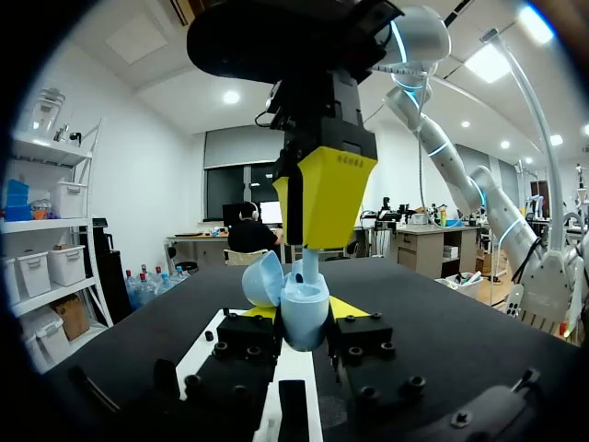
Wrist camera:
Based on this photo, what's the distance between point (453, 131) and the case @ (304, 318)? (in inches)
157.9 in
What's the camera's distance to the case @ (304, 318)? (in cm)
7.8 cm.
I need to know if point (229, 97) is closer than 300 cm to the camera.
yes
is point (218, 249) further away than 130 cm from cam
yes
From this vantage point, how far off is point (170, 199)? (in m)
Roughly 2.287 m.
